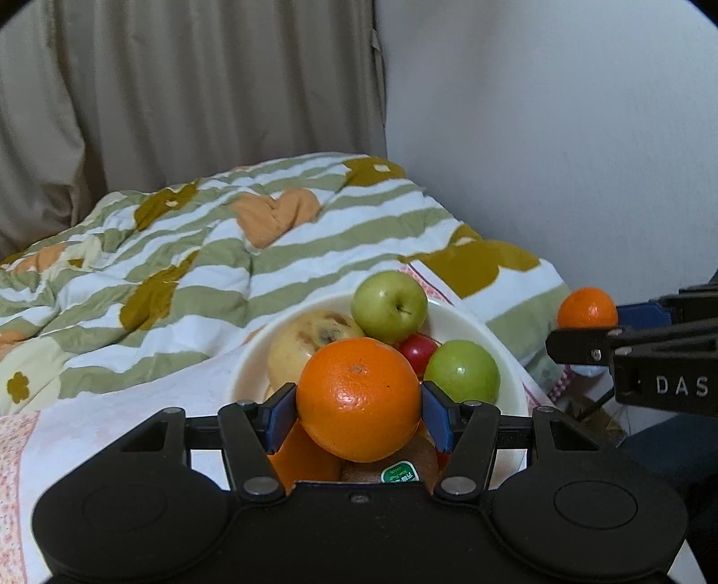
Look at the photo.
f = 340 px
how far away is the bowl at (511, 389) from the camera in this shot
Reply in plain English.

The camera sees the bowl at (511, 389) at a depth of 0.209 m.

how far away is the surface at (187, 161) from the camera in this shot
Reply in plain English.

The camera sees the surface at (187, 161) at a depth of 1.059 m.

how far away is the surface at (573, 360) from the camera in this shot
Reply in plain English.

The camera sees the surface at (573, 360) at a depth of 0.131 m.

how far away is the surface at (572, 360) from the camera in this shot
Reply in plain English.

The camera sees the surface at (572, 360) at a depth of 0.132 m.

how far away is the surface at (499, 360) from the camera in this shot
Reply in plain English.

The camera sees the surface at (499, 360) at a depth of 0.227 m.

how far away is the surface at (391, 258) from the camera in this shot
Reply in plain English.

The camera sees the surface at (391, 258) at a depth of 0.617 m.

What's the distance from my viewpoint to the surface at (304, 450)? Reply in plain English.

The surface at (304, 450) has a depth from the camera of 0.156 m.

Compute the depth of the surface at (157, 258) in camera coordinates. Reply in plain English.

The surface at (157, 258) appears at a camera distance of 0.672 m.

